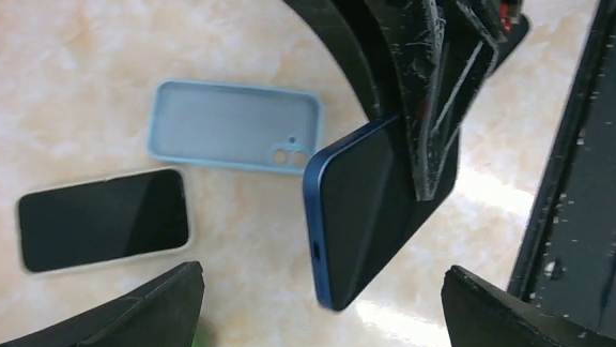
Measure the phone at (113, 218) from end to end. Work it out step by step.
Physical span: about 14.4 cm
Edge pixels: (20, 235), (185, 206)
Span in pixels = sqrt((185 - 20)^2 + (235 - 206)^2) = 168 px
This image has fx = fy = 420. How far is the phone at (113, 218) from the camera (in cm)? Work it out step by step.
Depth = focal length * physical span / span in pixels = 420 * 14.4 / 168 = 36.0 cm
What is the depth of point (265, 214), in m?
0.370
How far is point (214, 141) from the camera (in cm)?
37.8
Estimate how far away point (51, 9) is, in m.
0.395
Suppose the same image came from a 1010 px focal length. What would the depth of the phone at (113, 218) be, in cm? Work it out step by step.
Depth = focal length * physical span / span in pixels = 1010 * 14.4 / 168 = 86.6 cm
